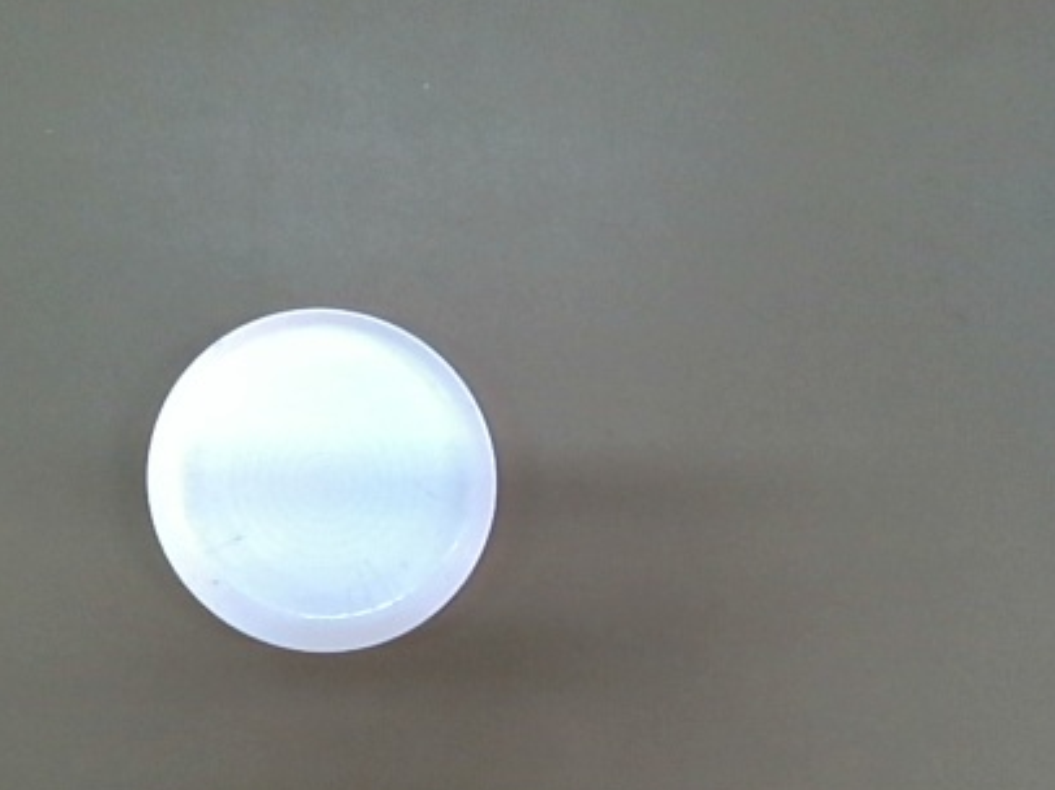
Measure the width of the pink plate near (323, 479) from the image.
18.6 centimeters
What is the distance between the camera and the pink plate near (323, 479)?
It's roughly 54.9 centimeters from the lens.
